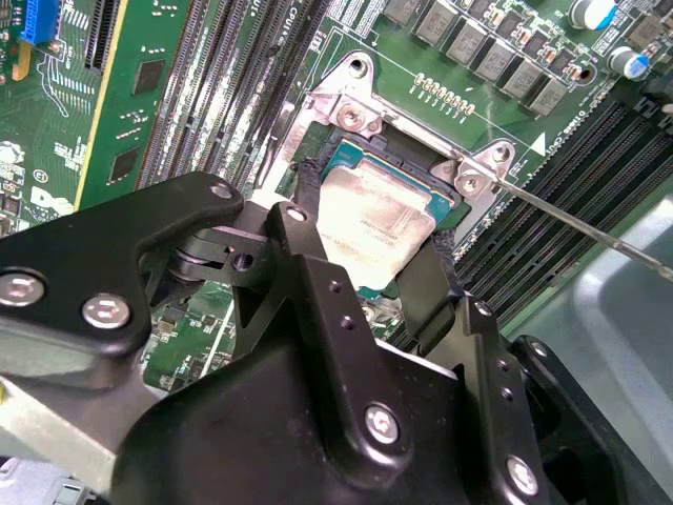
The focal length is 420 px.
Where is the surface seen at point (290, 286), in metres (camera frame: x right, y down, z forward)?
(-0.009, 0.008, 0.087)

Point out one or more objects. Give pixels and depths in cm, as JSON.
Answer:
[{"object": "cpu", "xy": [373, 216], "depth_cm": 14.4}]

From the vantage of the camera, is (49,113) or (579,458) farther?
(49,113)

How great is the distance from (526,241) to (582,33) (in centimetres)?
7.1

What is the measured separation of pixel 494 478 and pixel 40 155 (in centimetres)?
16.7

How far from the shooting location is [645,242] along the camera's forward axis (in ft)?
0.507

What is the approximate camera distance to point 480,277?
17.0cm

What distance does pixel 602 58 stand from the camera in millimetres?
123

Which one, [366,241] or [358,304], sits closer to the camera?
[358,304]

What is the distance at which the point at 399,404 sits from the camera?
6.6cm

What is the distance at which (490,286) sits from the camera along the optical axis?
17.2 centimetres

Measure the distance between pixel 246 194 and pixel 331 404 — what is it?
102 millimetres

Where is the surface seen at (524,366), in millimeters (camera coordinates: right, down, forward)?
(50, 31, 109)

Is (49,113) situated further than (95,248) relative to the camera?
Yes

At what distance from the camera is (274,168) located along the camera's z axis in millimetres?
144

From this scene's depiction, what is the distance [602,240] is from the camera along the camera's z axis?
3.94 inches

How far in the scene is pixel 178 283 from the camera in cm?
10.5
